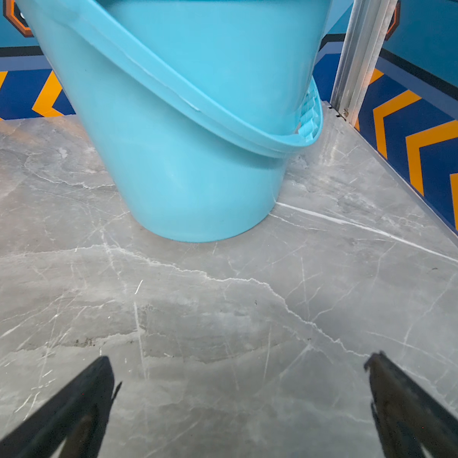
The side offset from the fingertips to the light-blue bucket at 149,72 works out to 3.6 centimeters left.
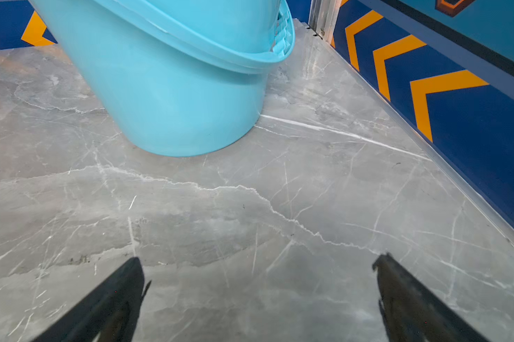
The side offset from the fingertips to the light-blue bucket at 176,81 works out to 5.7 centimeters left.
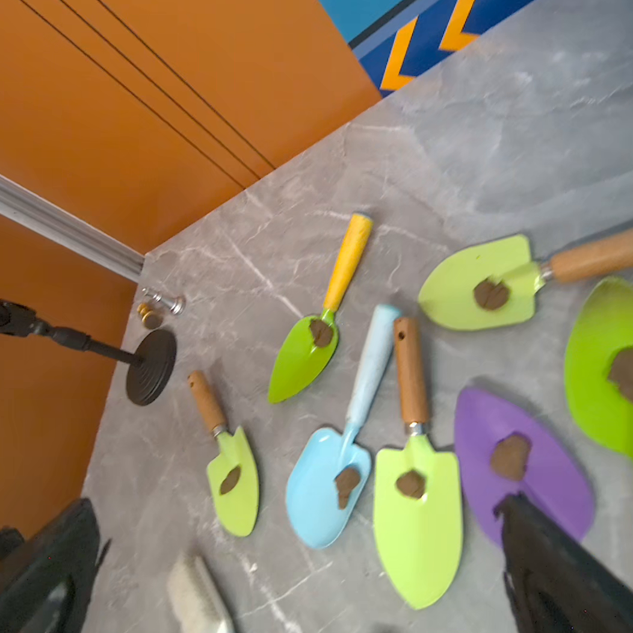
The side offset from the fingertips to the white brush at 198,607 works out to 9.6 centimeters left.
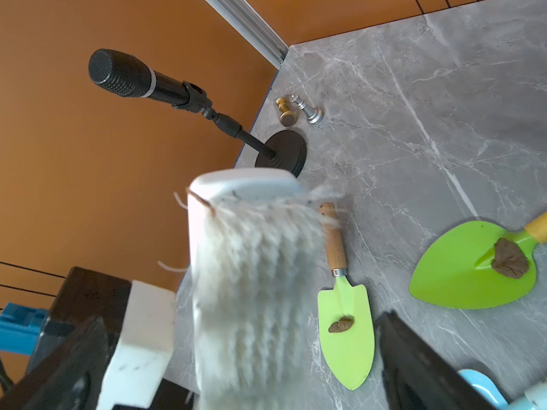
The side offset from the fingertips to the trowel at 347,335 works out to 11.9 centimeters right.
